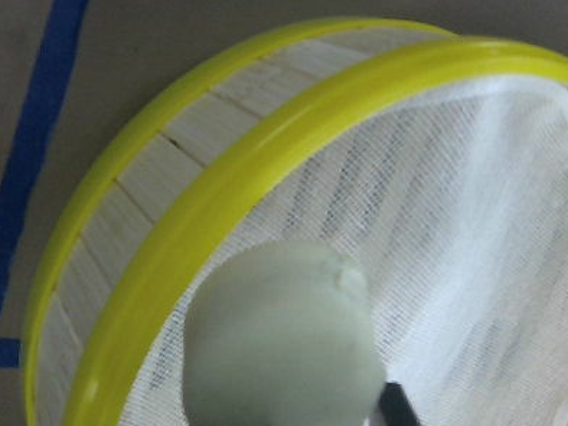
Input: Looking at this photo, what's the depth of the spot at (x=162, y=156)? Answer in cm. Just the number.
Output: 16.8
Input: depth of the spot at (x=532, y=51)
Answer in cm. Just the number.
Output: 17.9
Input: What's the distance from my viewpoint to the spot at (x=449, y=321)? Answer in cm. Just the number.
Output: 24.9
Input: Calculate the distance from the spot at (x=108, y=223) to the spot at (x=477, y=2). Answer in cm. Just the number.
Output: 15.7
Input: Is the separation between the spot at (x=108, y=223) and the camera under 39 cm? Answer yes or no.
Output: Yes
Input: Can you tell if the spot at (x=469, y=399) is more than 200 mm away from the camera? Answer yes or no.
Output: Yes
